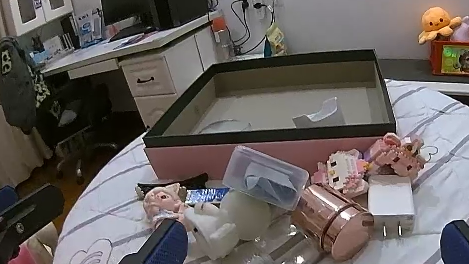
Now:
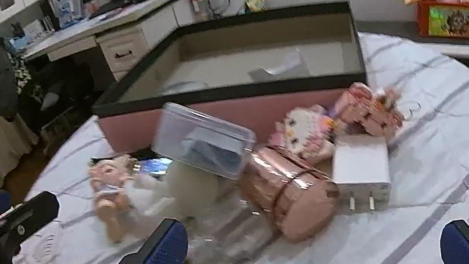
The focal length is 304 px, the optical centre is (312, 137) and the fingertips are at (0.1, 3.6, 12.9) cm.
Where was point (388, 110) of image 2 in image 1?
[413, 155]
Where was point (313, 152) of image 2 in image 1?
[351, 189]
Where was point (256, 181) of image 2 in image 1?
[304, 212]
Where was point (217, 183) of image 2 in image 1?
[270, 212]
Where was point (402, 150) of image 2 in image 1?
[422, 188]
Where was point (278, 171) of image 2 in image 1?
[326, 204]
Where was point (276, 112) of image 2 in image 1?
[318, 154]
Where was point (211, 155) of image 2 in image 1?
[271, 190]
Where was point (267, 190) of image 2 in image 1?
[315, 219]
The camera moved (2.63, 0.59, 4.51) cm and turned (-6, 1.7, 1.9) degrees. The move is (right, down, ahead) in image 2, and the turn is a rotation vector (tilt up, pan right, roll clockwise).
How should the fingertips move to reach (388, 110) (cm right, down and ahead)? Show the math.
Same point in image 1: (413, 155)
Lens distortion: too large to triangulate
Depth by eye ≈ 22.1 cm
Right of the camera = (x − centre x) × depth / focal length = (388 − 312) × 22.1 / 304 = 5.5 cm
Down from the camera = (y − centre y) × depth / focal length = (110 − 137) × 22.1 / 304 = -2.0 cm
From the fingertips = (right, down, depth) − fingertips = (5.5, -2.0, 22.1) − (0.1, 3.6, 12.9) = (5.4, -5.6, 9.2) cm
If I closed now, would that point be between the fingertips? no
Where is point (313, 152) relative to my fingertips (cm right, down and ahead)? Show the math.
Same point in image 1: (351, 189)
Lens distortion: small
Without the rotation = (351, 189) rotated by (6, -1.7, -1.9) degrees = (343, 155)
Shift in x = 343 − 313 = 30 px
Pixels from centre = 343 − 312 = 31 px
Depth = (focal length × move right − pixels from centre × move ahead) / shift = (304 × 2.63 − 31 × 4.51) / 30 = (799.52 − 139.81) / 30 = 659.71 / 30 = 22.0 cm
Right of the camera = (x − centre x) × depth / focal length = (313 − 312) × 22.0 / 304 = 0.1 cm
Down from the camera = (y − centre y) × depth / focal length = (152 − 137) × 22.0 / 304 = 1.1 cm
From the fingertips = (right, down, depth) − fingertips = (0.1, 1.1, 22.0) − (0.1, 3.6, 12.9) = (0.0, -2.5, 9.1) cm
If I closed now, would that point be between the fingertips? no
